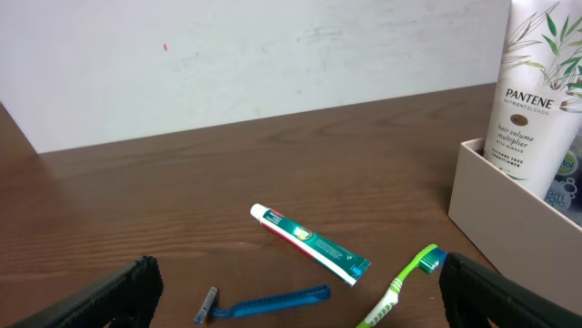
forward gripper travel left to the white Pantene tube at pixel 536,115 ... 13 cm
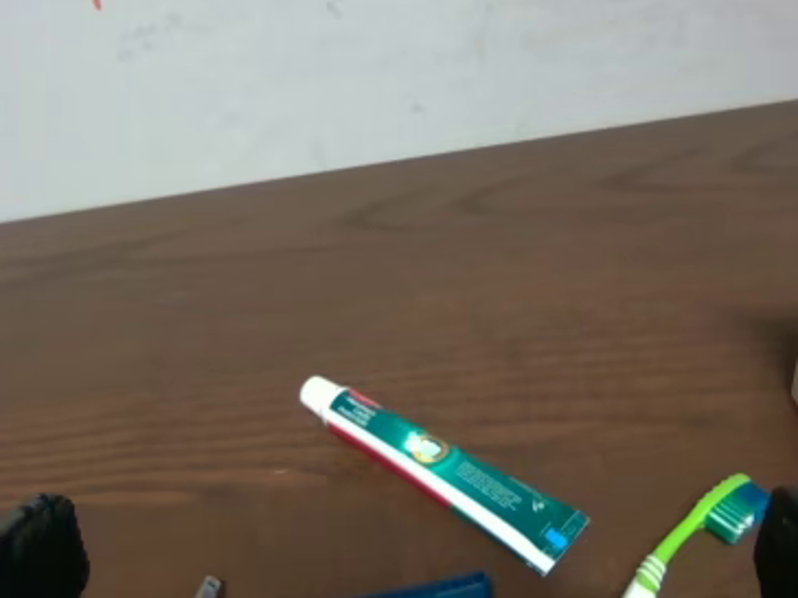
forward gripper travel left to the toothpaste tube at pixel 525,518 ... 14 cm
